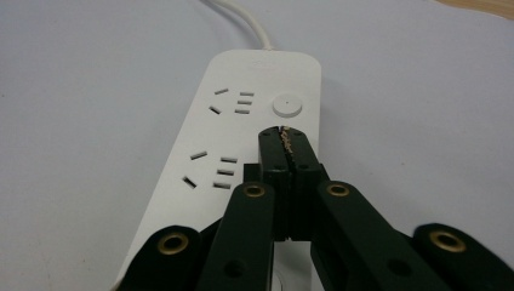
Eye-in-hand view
Edge to edge, how wide is the round button at pixel <287, 106> (cm)?
1.4 cm
